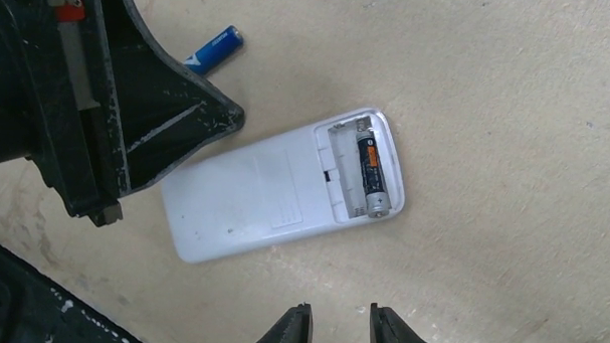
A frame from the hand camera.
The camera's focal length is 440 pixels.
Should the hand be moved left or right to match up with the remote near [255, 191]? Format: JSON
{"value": "left"}
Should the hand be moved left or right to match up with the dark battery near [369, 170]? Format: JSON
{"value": "right"}
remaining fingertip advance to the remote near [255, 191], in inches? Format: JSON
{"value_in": 3.4}
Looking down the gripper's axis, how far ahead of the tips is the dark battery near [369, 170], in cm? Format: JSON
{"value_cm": 7.8}
